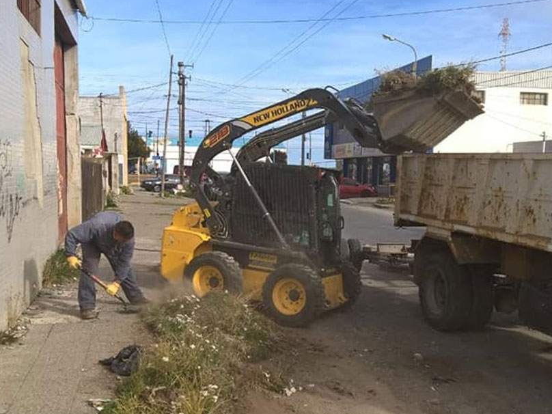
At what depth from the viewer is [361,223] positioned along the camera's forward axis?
25.1 meters

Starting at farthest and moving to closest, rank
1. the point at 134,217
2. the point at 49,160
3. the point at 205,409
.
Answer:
the point at 134,217
the point at 49,160
the point at 205,409

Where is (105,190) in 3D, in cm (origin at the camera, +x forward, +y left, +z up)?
(3063, 809, 79)

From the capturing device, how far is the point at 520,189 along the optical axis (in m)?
6.61

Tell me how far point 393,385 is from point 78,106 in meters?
12.7

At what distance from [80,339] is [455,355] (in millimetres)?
4124

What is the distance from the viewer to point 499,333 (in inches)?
324

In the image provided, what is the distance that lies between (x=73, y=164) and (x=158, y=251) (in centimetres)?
294

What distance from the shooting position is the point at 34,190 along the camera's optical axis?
9.44 metres

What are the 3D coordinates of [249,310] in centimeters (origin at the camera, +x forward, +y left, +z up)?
(787, 32, -126)

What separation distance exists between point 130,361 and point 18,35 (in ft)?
15.7

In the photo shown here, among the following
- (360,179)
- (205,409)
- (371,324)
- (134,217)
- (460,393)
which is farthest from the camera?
(360,179)

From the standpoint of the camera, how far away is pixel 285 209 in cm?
889

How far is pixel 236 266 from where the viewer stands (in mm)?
8710

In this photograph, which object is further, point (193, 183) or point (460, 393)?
point (193, 183)

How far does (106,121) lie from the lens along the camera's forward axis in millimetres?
62885

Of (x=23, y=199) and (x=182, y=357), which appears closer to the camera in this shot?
(x=182, y=357)

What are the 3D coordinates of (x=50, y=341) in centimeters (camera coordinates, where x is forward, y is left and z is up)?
(670, 235, -141)

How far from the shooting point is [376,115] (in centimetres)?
848

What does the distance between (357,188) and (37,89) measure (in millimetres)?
37982

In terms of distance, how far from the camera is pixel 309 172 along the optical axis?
344 inches

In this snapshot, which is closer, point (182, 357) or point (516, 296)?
point (182, 357)

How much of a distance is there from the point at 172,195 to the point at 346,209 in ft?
57.9
